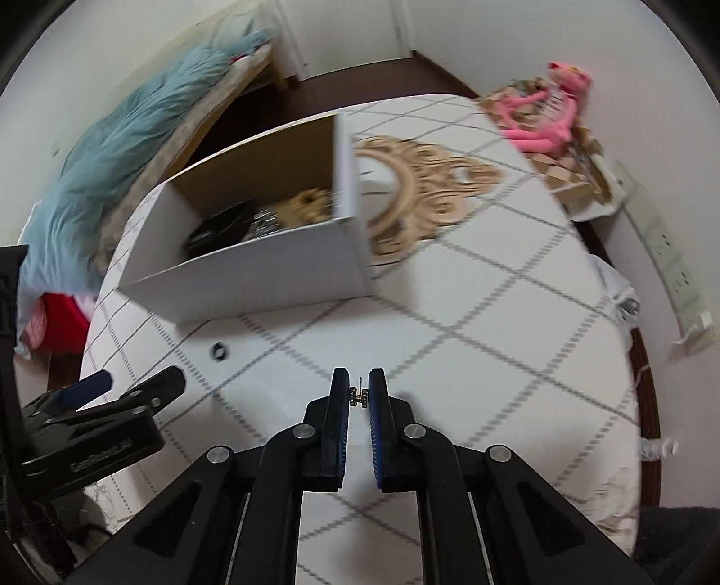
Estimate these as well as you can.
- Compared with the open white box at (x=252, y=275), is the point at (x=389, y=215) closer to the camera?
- No.
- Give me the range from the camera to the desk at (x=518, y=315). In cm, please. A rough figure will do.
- About 15 centimetres.
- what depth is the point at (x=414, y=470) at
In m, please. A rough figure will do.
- About 0.06 metres.
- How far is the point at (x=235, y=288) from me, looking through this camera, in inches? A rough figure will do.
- About 6 inches.
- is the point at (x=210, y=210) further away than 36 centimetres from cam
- No.
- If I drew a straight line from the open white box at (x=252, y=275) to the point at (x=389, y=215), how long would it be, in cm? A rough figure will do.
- About 11 centimetres.
